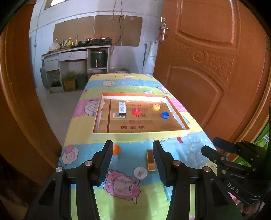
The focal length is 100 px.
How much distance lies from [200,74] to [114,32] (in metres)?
1.75

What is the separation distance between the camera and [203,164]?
24.1 centimetres

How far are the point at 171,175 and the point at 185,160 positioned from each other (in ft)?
0.77

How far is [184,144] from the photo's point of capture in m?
0.30

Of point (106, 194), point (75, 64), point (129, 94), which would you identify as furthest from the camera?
point (75, 64)

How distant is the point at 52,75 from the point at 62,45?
24.37 inches

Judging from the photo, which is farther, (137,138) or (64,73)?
(64,73)

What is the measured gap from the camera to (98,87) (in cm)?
56.4

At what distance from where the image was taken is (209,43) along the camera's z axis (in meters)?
0.38

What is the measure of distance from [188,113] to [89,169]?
1.556ft

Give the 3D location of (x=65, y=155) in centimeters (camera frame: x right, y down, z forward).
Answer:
(-18.4, 10.6, 22.0)

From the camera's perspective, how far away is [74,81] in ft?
4.82

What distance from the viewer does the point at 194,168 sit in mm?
70

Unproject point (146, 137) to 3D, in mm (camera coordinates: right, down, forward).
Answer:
(35, 62, 292)

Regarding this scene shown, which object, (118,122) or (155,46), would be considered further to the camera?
(155,46)

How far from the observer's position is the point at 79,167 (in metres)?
0.07

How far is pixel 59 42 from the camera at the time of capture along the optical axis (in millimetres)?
1275
